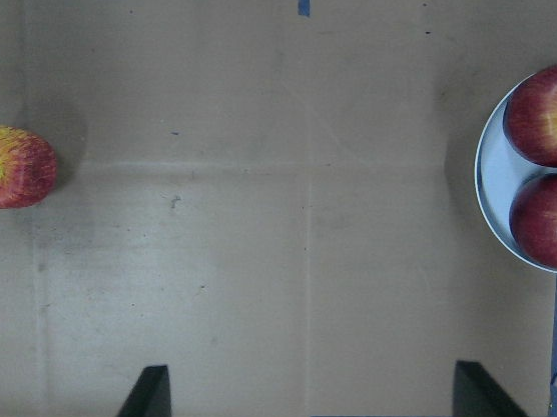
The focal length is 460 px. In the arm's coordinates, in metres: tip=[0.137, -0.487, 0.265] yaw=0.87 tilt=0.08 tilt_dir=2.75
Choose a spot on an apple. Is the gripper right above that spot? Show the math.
Apple: at (6, 162)
Spot straight below the gripper: (296, 265)
Offset right in the picture ≈ -0.226 m
Offset up in the picture ≈ 0.092 m
Picture right, in the arm's axes = (cos(yaw), sin(yaw)) = (cos(0.87), sin(0.87)) = (0.645, 0.764)
Picture up, in the arm's axes = (-sin(yaw), cos(yaw)) = (-0.764, 0.645)
Move = offset right × picture right + offset up × picture up = -0.226 × (0.645, 0.764) + 0.092 × (-0.764, 0.645) = (-0.216, -0.113) m
Goal = tip + move = (0.137, -0.487) + (-0.216, -0.113) = (-0.079, -0.600) m
Length of the move = √((-0.216)² + (-0.113)²) = 0.244 m
Lined up (within 0.02 m)? 0.244 ≥ 0.02, so no
